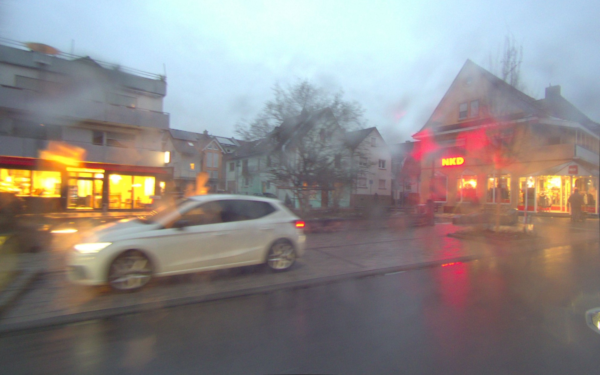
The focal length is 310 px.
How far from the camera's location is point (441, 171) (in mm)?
28843

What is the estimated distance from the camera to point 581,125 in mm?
22626

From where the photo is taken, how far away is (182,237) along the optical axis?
197 inches

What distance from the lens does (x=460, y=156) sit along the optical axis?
27.4 meters

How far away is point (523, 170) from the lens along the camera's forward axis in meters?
23.6

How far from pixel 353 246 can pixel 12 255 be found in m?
8.12

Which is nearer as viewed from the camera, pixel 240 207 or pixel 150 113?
pixel 240 207

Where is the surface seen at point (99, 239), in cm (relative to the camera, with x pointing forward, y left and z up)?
(455, 299, -71)

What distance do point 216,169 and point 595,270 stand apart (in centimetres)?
4504

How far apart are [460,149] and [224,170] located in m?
32.9

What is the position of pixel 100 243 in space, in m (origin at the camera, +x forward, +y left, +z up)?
(4.54, 2.98, -0.76)

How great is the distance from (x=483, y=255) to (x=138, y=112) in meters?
23.3

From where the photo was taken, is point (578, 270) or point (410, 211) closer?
point (578, 270)

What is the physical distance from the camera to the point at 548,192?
2429 centimetres

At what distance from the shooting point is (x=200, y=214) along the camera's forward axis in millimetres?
5505

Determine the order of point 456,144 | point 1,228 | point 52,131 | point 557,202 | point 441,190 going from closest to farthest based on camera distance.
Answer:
point 1,228 → point 52,131 → point 557,202 → point 441,190 → point 456,144

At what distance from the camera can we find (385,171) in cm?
4181

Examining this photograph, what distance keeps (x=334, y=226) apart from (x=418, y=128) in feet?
74.7

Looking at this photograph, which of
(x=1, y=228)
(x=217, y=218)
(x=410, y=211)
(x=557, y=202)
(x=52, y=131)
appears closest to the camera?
(x=217, y=218)

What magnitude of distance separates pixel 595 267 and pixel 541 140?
24276 mm

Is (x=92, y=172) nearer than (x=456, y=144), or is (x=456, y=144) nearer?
(x=92, y=172)

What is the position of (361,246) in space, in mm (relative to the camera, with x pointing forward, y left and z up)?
(8559, -1641, -1524)

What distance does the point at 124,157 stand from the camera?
22075 millimetres
